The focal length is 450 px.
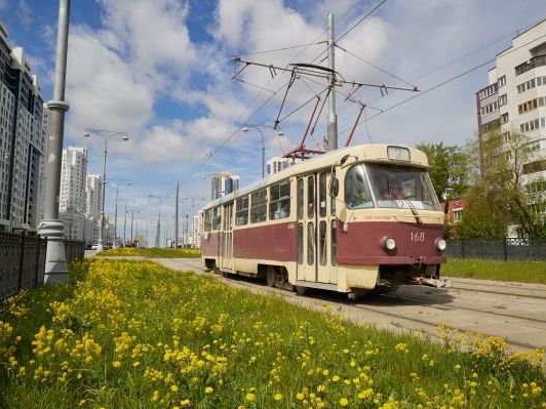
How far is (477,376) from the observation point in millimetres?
3468

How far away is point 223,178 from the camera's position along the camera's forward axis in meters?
70.6

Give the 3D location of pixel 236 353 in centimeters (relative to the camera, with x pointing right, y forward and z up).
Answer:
(-33, 408, -135)

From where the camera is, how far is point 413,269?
884cm

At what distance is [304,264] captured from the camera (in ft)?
33.8

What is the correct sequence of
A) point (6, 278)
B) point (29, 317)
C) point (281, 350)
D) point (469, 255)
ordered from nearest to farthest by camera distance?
point (281, 350) → point (29, 317) → point (6, 278) → point (469, 255)

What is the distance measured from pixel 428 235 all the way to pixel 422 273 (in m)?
0.76

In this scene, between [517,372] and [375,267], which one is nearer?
[517,372]

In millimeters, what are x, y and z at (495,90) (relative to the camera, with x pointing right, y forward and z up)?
(30677, 61938, 15723)

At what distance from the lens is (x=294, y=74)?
593 inches

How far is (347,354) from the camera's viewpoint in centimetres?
419

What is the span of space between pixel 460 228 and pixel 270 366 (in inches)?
1416

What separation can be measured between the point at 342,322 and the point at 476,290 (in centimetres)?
755

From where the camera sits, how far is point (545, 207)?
103ft

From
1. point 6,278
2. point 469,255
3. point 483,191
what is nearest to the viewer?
point 6,278

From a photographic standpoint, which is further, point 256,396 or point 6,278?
point 6,278

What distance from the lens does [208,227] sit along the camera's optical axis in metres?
19.8

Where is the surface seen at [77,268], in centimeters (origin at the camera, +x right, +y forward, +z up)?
(-670, 1551, -218)

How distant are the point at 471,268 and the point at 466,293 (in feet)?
27.0

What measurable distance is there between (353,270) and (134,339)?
5.16 metres

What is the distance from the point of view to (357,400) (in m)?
2.82

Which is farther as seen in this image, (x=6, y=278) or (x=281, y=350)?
(x=6, y=278)

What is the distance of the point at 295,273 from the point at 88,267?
9253 mm
